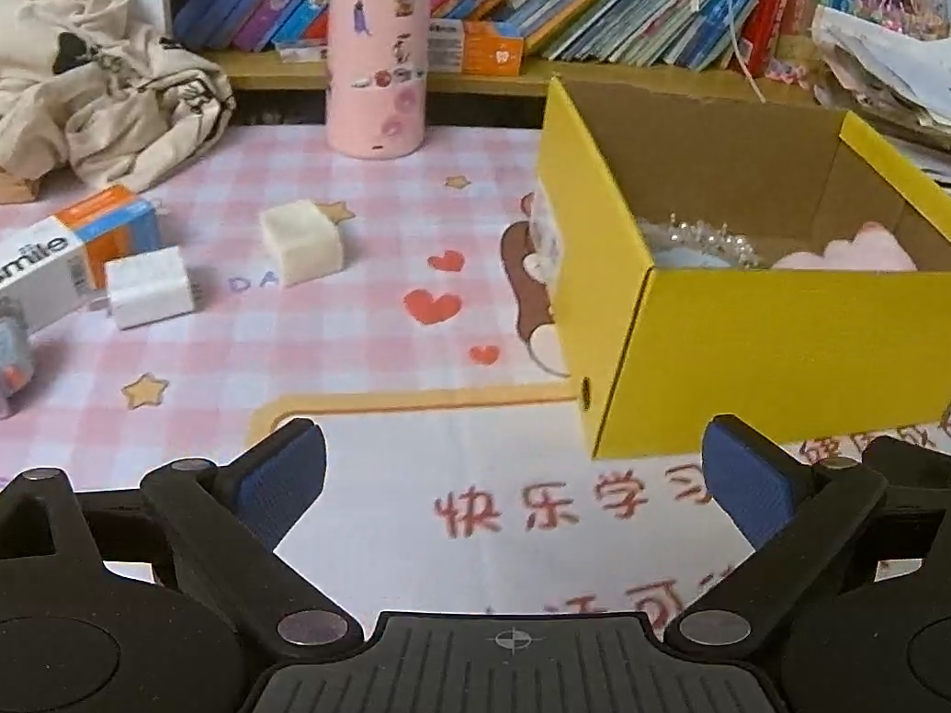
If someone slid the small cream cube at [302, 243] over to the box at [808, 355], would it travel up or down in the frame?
down

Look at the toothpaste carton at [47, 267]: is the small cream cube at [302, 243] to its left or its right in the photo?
right

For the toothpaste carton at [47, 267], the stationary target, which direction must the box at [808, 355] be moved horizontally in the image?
left

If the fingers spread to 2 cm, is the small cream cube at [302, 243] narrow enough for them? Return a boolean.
false

